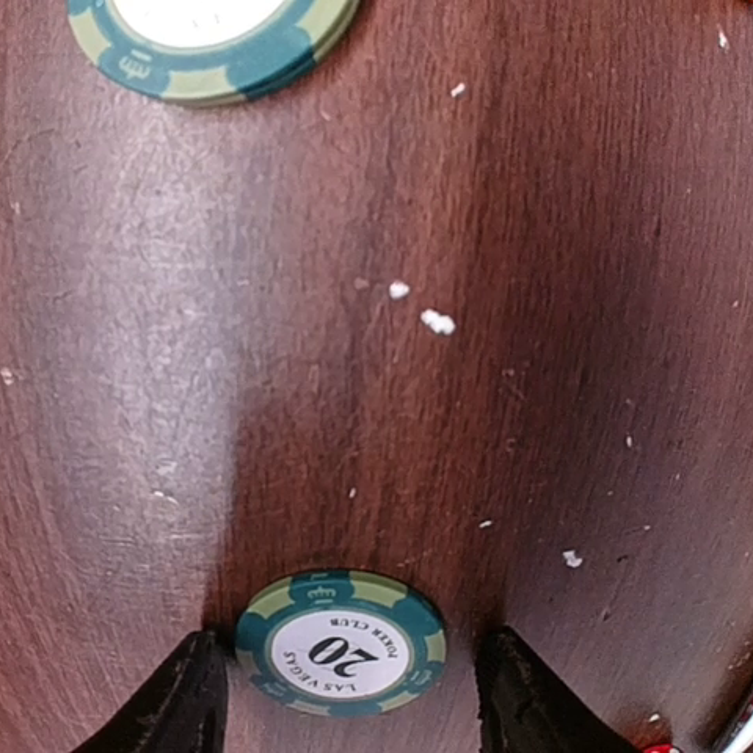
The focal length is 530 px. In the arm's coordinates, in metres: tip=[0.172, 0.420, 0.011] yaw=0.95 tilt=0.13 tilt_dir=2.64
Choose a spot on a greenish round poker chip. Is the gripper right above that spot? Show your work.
Greenish round poker chip: pixel (336, 642)
Going straight down, the gripper lands at: (350, 658)
Offset right in the image: about -0.002 m
Offset up in the image: about 0.007 m
Image right, in the arm's axes = (cos(yaw), sin(yaw)) = (cos(0.95), sin(0.95)) = (0.582, 0.813)
Image up, in the arm's axes = (-sin(yaw), cos(yaw)) = (-0.813, 0.582)
Move = offset right * image right + offset up * image up = -0.002 * (0.582, 0.813) + 0.007 * (-0.813, 0.582) = (-0.007, 0.002) m
Goal = tip + move = (0.172, 0.420) + (-0.007, 0.002) = (0.165, 0.422) m
Length of the move = sqrt((-0.007)^2 + 0.002^2) = 0.007 m
Lined up (within 0.02 m)? 0.007 < 0.02, so yes
